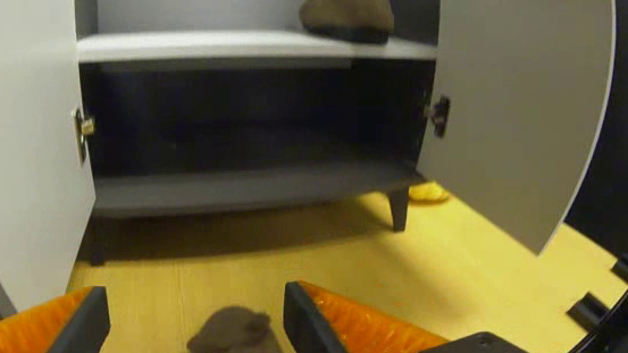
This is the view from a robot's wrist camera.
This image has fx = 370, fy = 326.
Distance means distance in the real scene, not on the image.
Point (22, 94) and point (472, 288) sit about 590 millimeters from each other.
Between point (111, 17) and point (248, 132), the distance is 335 millimeters.
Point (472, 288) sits 481 millimeters from the camera.
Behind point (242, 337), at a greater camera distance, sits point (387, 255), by 223 millimeters.
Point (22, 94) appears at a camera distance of 181 millimeters.
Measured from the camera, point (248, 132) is 626 millimeters away.
